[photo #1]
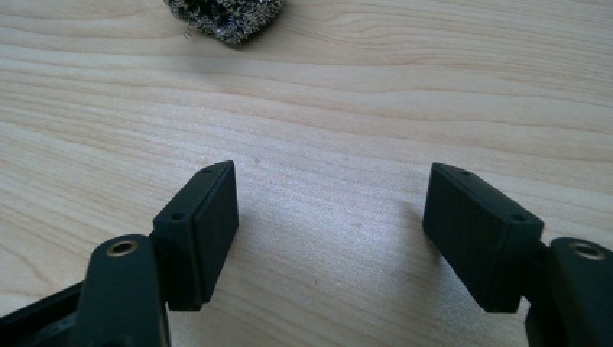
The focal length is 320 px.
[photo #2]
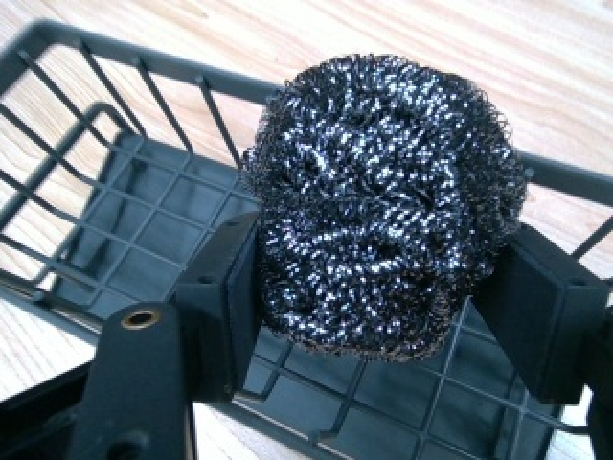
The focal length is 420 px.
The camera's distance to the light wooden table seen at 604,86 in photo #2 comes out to 9.3in.
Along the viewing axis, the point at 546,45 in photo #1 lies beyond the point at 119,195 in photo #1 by 1.6in.
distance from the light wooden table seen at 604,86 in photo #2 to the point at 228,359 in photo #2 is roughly 10.8in
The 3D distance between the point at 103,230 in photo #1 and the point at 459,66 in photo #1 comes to 6.3in.
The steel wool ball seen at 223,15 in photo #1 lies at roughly 5.3in from the camera.
